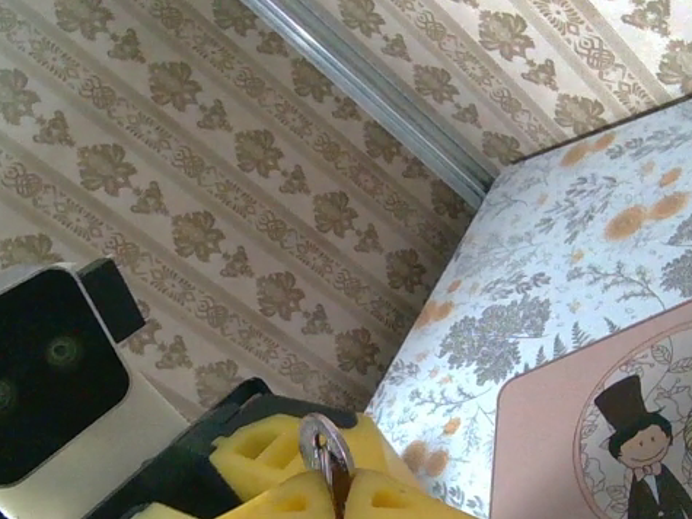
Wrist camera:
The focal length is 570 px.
please estimate depth for the pink tin at (618, 420)
[1] 57 cm
[2] 30 cm

2

I want to know how far the point at (91, 32) is from the camera.
[1] 70 cm
[2] 50 cm

1

depth from camera for the point at (411, 161)
[1] 132 cm
[2] 88 cm
[3] 200 cm
[4] 58 cm

2

Between the point at (211, 305) and the point at (329, 433), which is nearer the lens?
[1] the point at (329, 433)
[2] the point at (211, 305)

1

Where along the depth axis is the point at (369, 357), counting from the camera?
[1] 81 cm
[2] 125 cm

1

